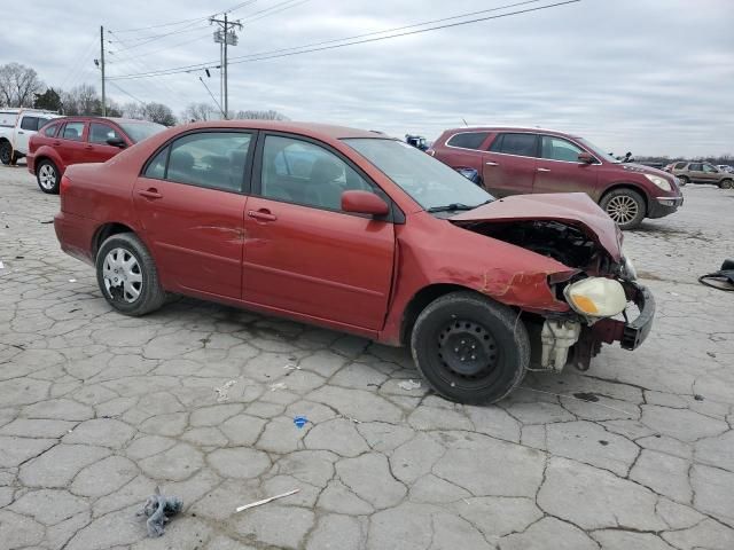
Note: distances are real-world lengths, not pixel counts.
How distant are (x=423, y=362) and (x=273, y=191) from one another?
4.97 feet

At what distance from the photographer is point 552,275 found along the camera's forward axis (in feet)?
9.84

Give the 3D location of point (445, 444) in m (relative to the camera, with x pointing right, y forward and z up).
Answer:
(0.41, 2.92, -0.88)

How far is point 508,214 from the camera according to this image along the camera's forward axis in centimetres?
322

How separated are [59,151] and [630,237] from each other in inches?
440

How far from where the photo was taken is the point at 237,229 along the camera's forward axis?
3.82m

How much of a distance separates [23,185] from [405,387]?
13376mm

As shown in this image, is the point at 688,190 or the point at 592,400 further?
the point at 688,190

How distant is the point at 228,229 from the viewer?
386cm

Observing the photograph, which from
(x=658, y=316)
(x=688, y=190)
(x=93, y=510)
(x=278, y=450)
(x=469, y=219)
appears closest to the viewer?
(x=93, y=510)

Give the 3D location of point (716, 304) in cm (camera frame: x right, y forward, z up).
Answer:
(359, 578, -30)

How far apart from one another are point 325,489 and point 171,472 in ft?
2.33

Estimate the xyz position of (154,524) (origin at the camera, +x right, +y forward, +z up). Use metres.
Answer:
(-0.82, 2.18, -0.97)

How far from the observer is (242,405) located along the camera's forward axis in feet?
10.6

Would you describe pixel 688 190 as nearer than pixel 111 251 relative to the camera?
No

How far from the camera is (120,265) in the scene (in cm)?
444

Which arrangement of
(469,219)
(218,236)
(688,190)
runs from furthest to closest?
(688,190) → (218,236) → (469,219)

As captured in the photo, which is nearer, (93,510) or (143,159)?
(93,510)

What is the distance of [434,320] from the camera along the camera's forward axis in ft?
10.7

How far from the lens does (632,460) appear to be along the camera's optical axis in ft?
9.36

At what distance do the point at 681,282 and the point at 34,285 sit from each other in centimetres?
702

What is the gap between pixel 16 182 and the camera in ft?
45.6

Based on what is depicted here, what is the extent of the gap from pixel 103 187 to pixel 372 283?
246 centimetres
